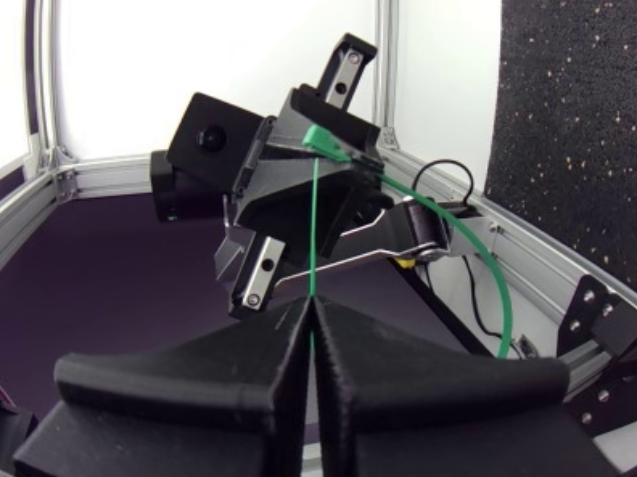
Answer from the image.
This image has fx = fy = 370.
Q1. Straight-line distance, the surface at x=234, y=57 to the surface at x=306, y=243? Answer in centimeters. Number only.
A1. 64.8

Q2. Any idea how far the surface at x=443, y=20 is from the surface at x=602, y=285? Answer in centimeters. Number only.
A2. 50.3

Q3. How far is the surface at x=224, y=379 from me, looking through this camera? Answer in centimeters. Number only.
A3. 4.4

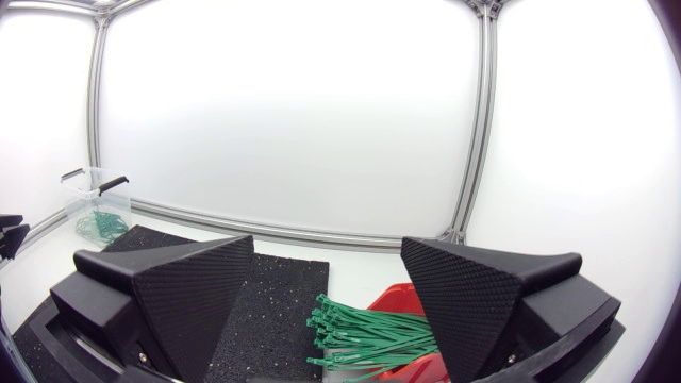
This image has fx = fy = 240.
Q4. Straight-line distance, the surface at x=229, y=283 to the surface at x=464, y=194? Answer in centimeters. Number only.
A4. 67.1

Q5. Any idea how far the surface at x=342, y=71 is from the surface at x=392, y=362? Answer in centimeters. Number only.
A5. 60.7

Q6. How far is the surface at x=392, y=362 from me, looking through this camera? Answer in centimeters. Number only.
A6. 24.9

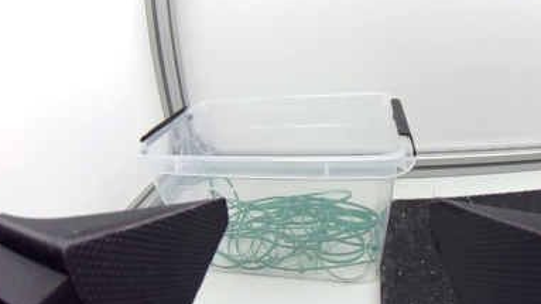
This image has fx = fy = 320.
Q7. Straight-line distance, the surface at x=325, y=9 to the surface at x=82, y=82? Answer in centimeters. Number only.
A7. 39.2

Q8. Any idea how far the surface at x=61, y=27 is from the surface at x=119, y=144? Answer in centimeters. Number only.
A8. 20.4

Q9. How far is the surface at x=85, y=207 from me, looking through this camera? Answer in centimeters. Number only.
A9. 40.2

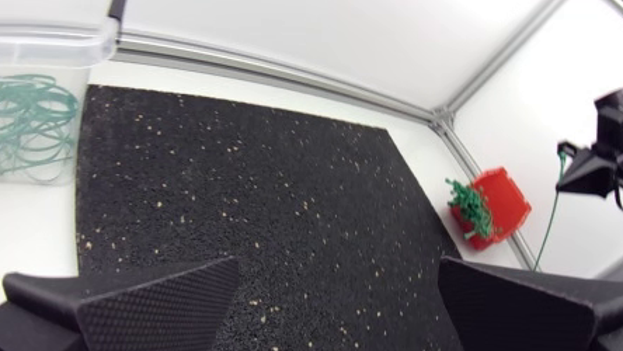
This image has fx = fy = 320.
Q10. Straight-line distance, the surface at x=208, y=61 to the surface at x=535, y=128? Answer in centimeters. Number only.
A10. 86.8

Q11. Any idea how far the surface at x=503, y=226 is from the surface at x=204, y=170? Answer in centimeters. Number only.
A11. 73.4

Q12. How far is the surface at x=208, y=61 from me, looking through this camera? Answer in centimeters. Number only.
A12. 48.8

